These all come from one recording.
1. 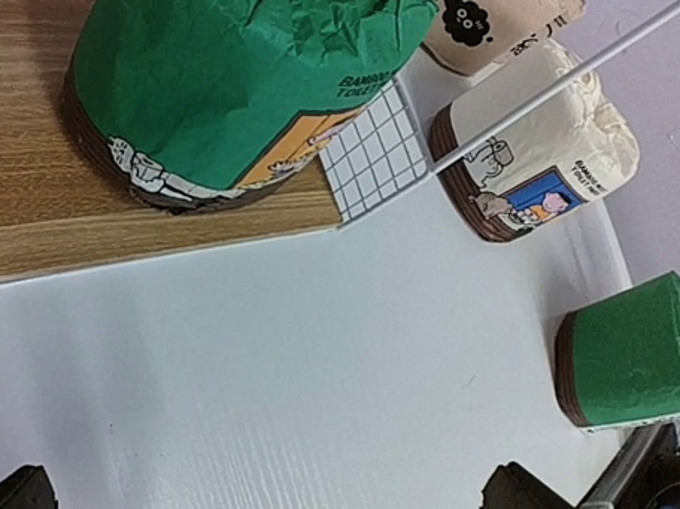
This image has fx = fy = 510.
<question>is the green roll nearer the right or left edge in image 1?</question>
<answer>Right</answer>
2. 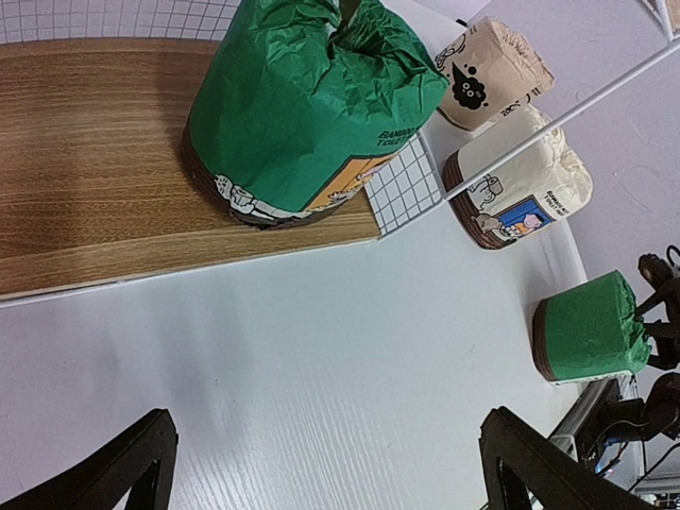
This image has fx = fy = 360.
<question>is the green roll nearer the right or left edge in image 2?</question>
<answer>Right</answer>
